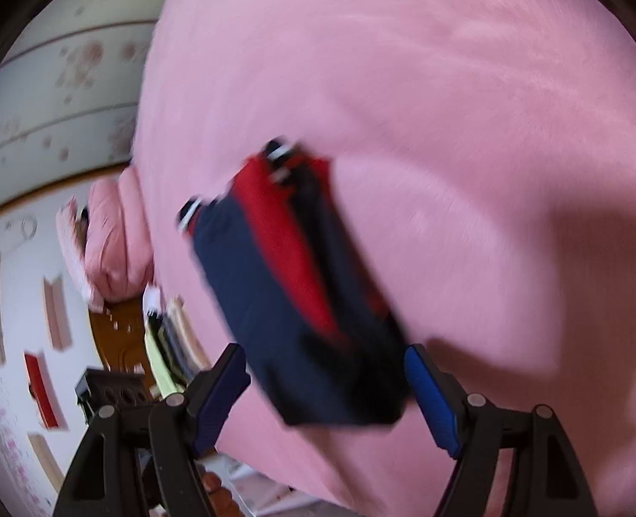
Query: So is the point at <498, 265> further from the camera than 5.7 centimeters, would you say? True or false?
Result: True
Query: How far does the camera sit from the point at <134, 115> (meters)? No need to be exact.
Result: 1.47 meters
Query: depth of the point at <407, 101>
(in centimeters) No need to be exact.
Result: 10 centimeters
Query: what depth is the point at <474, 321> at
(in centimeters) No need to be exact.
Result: 10 centimeters
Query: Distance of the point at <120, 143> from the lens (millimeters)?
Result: 1612 millimeters
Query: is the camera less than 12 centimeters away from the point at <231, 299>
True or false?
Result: False
